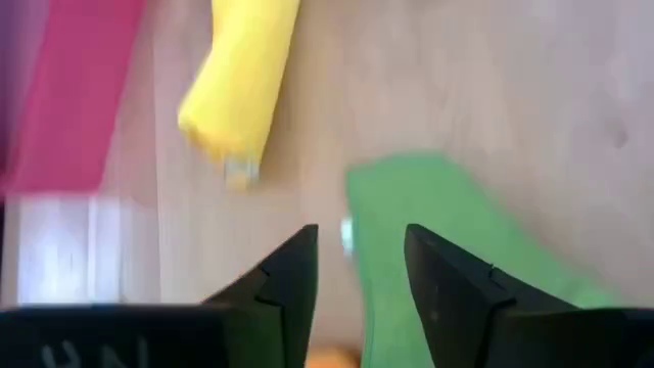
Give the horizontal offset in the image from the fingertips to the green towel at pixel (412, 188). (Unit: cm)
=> 4.0 cm right
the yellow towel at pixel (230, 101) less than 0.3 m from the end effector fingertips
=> yes
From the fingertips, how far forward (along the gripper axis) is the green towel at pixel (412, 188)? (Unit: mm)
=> ~95 mm
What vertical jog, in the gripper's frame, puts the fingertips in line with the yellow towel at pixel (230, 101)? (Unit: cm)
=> 3.5 cm up
